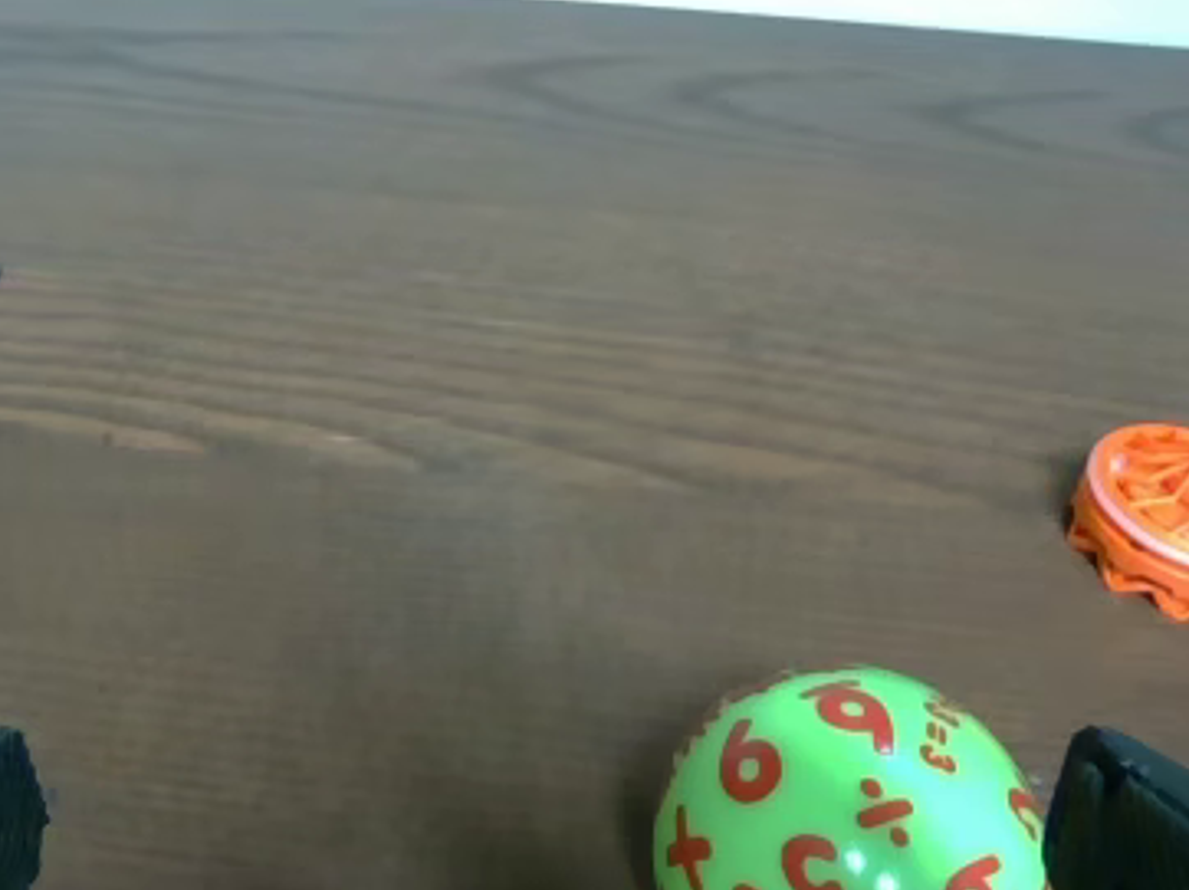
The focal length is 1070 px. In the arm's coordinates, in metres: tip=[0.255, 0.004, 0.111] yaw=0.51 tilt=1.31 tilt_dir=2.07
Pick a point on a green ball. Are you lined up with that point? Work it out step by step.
Green ball: pixel (852, 819)
Spot straight below the gripper: below the image
Gap right in the image: about 0.053 m
Gap up in the image: about 0.030 m
Image right, in the arm's axes = (cos(yaw), sin(yaw)) = (cos(0.51), sin(0.51)) = (0.873, 0.488)
Image up, in the arm's axes = (-sin(yaw), cos(yaw)) = (-0.488, 0.873)
Move = gap right * image right + gap up * image up = 0.053 * (0.873, 0.488) + 0.030 * (-0.488, 0.873) = (0.032, 0.052) m
Target = tip + move = (0.255, 0.004) + (0.032, 0.052) = (0.287, 0.056) m
Length of the move = sqrt(0.032^2 + 0.052^2) = 0.061 m
Lined up (within 0.02 m)? 0.061 >= 0.02, so no
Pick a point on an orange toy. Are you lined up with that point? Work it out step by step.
Orange toy: pixel (1187, 527)
Spot straight below the gripper: below the image
Gap right in the image: about 0.170 m
Gap up in the image: about 0.130 m
Image right, in the arm's axes = (cos(yaw), sin(yaw)) = (cos(0.51), sin(0.51)) = (0.873, 0.488)
Image up, in the arm's axes = (-sin(yaw), cos(yaw)) = (-0.488, 0.873)
Move = gap right * image right + gap up * image up = 0.170 * (0.873, 0.488) + 0.130 * (-0.488, 0.873) = (0.085, 0.196) m
Target = tip + move = (0.255, 0.004) + (0.085, 0.196) = (0.340, 0.200) m
Length of the move = sqrt(0.085^2 + 0.196^2) = 0.214 m
Lined up (within 0.02 m)? 0.214 >= 0.02, so no
